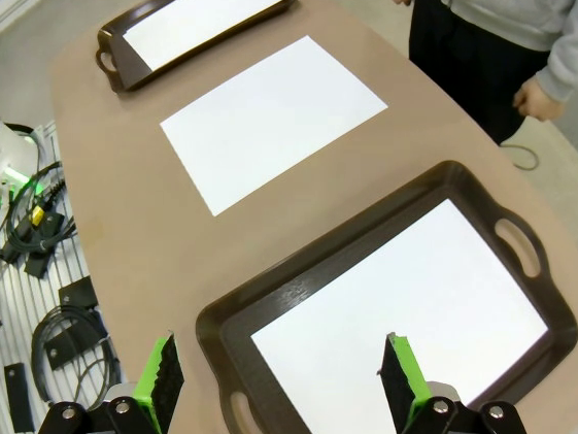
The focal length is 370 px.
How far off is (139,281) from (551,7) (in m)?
0.77

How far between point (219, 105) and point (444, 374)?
1.636ft

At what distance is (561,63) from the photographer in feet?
1.51

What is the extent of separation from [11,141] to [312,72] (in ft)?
2.31

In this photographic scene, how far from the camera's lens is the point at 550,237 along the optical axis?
1.327 feet

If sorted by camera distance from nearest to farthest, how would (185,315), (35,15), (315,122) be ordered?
(185,315) < (315,122) < (35,15)

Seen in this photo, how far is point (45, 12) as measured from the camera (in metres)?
2.67

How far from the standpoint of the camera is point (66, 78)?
0.70m

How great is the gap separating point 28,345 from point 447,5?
1.09 meters

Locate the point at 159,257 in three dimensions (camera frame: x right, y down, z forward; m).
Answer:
(-0.177, 0.054, 0.486)

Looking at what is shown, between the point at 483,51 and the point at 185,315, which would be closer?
the point at 185,315

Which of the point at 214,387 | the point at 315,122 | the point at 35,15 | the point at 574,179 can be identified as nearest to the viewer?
the point at 214,387

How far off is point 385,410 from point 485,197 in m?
0.28

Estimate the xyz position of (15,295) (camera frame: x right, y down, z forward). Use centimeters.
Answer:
(-61.4, 17.1, 66.6)

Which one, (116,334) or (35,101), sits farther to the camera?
(35,101)

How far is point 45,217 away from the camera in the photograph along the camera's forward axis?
2.284 ft

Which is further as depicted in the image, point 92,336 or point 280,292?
point 92,336

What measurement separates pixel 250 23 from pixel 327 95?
0.742ft

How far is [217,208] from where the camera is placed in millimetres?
499

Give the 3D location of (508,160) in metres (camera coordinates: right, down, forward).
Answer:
(0.308, -0.082, 0.457)

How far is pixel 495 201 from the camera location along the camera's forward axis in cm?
41.1

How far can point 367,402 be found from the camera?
0.37 m

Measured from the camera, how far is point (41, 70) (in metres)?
2.22
